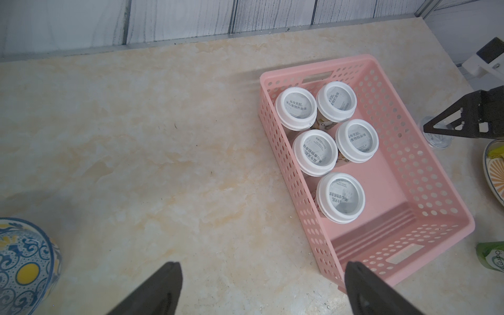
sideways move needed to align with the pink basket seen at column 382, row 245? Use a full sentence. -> The side-to-side move that centers the gripper on the pink basket seen at column 382, row 245 is 22.2 cm to the right.
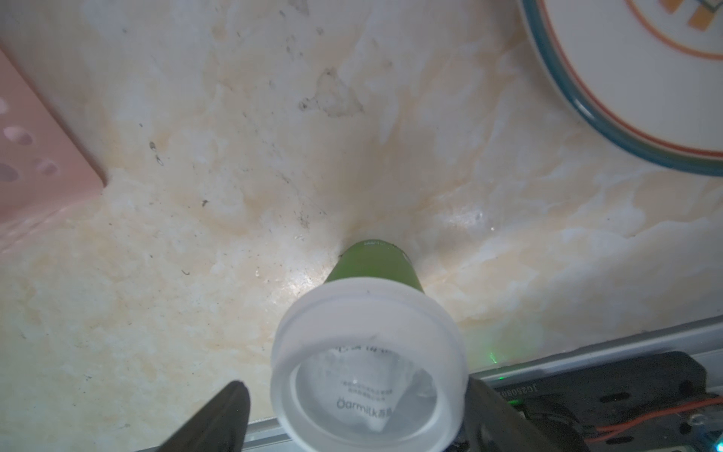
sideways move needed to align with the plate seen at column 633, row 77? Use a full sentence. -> The side-to-side move that centers the gripper on the plate seen at column 633, row 77 is 10.1 cm to the right.
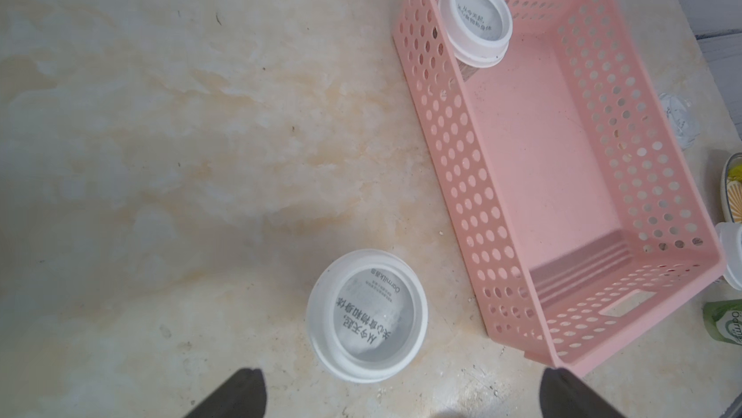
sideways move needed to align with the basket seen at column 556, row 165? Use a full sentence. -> The side-to-side move that centers the gripper on the basket seen at column 556, row 165 is 19.1 cm to the right.
